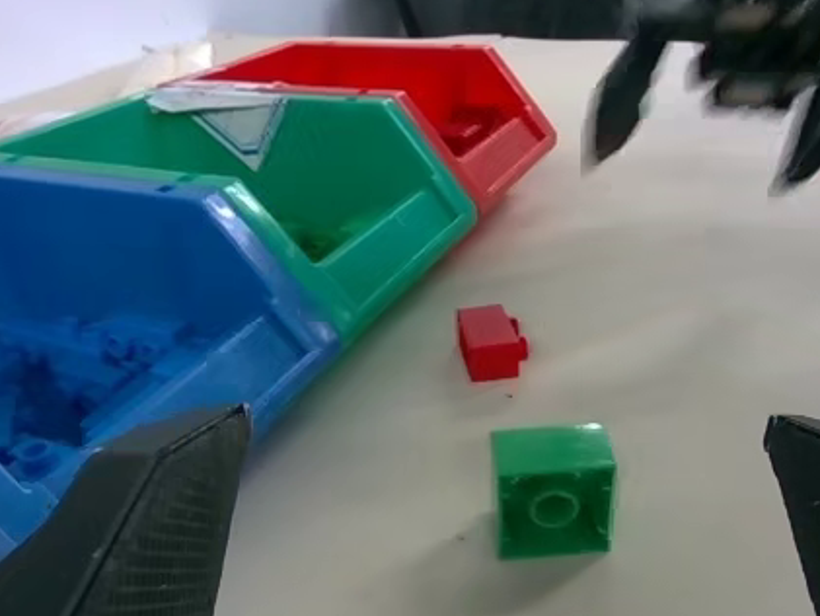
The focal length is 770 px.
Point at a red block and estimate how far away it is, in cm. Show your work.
Pixel: (491, 344)
Opposite edges: (461, 347), (525, 338)
Apparent size = √((525 − 461)² + (347 − 338)²) = 65 px
True size ≈ 2.4 cm
Distance from the camera = focal length × true size ÷ apparent size = 770 × 2.4 ÷ 65 = 28.4 cm
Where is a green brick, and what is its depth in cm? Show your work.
Pixel: (554, 470)
Opposite edges: (552, 427), (561, 553)
Apparent size = √((561 − 552)² + (553 − 427)²) = 126 px
True size ≈ 3.6 cm
Distance from the camera = focal length × true size ÷ apparent size = 770 × 3.6 ÷ 126 = 22.0 cm
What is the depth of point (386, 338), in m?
0.321
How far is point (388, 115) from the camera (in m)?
0.345
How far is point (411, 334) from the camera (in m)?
0.322
